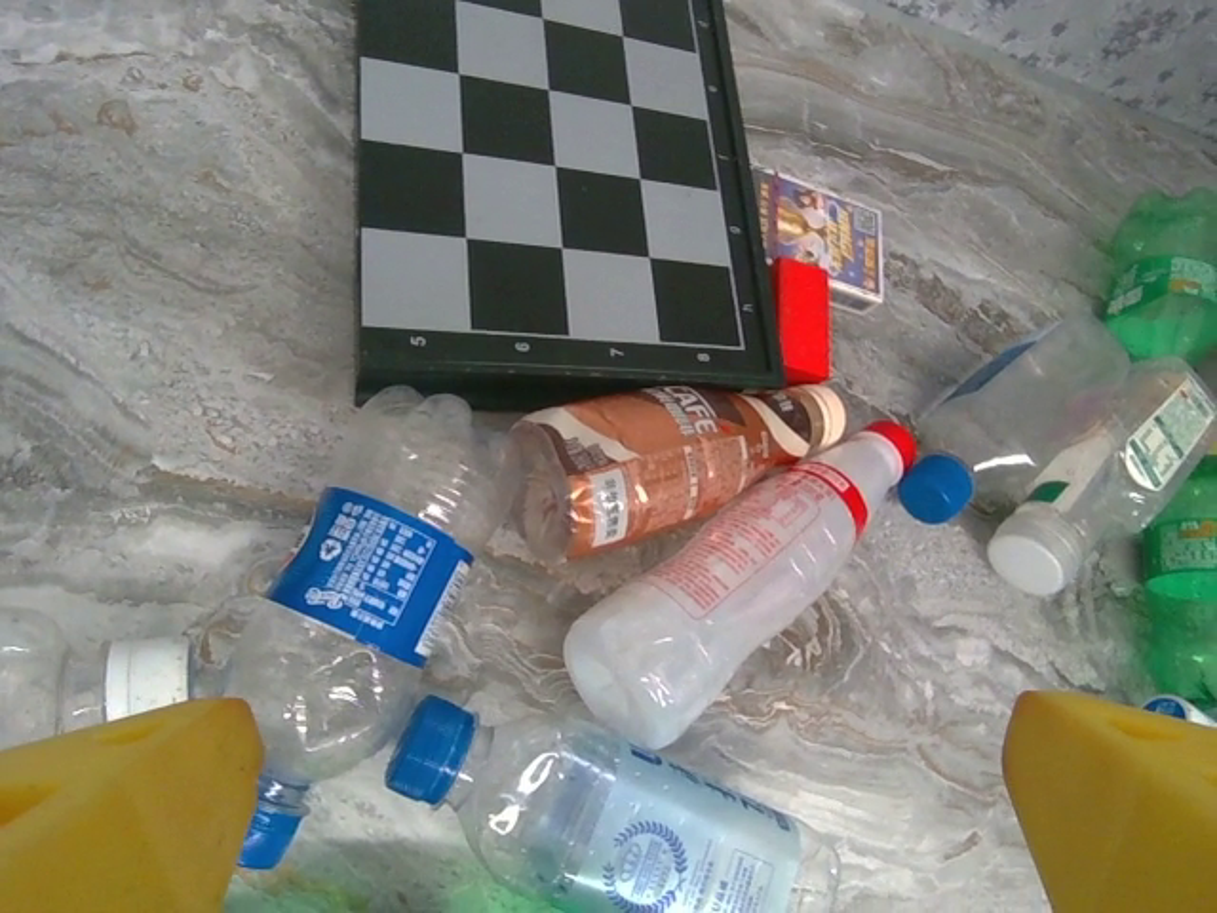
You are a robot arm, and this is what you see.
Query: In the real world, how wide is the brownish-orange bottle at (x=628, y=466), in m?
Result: 0.054 meters
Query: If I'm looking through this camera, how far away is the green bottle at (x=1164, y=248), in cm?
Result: 46.3 centimeters
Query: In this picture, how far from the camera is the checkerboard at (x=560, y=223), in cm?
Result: 31.3 centimeters
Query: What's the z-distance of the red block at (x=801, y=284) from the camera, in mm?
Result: 367 millimeters
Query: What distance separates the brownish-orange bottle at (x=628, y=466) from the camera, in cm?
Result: 27.0 centimeters
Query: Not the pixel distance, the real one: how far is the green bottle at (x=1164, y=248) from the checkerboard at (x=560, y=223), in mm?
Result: 399 millimeters
